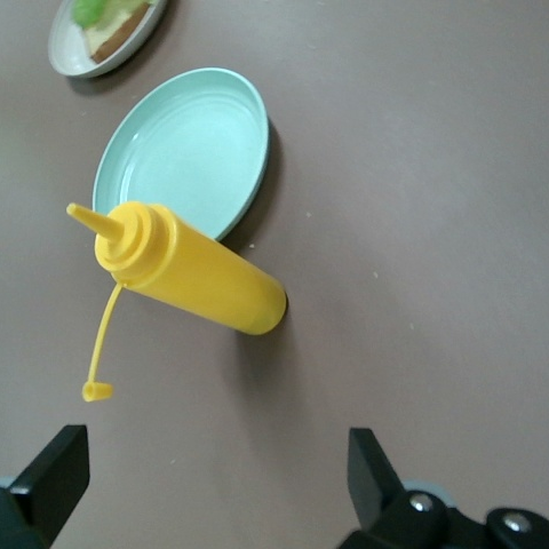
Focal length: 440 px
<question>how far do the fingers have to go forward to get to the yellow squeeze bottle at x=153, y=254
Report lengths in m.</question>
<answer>0.059</answer>
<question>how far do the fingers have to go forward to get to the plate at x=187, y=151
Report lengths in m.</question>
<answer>0.281</answer>
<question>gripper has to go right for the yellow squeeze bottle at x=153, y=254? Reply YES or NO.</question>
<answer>NO.</answer>
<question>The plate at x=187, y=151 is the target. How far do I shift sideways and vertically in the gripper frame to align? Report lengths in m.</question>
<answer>left: 0.049, then up: 0.148</answer>
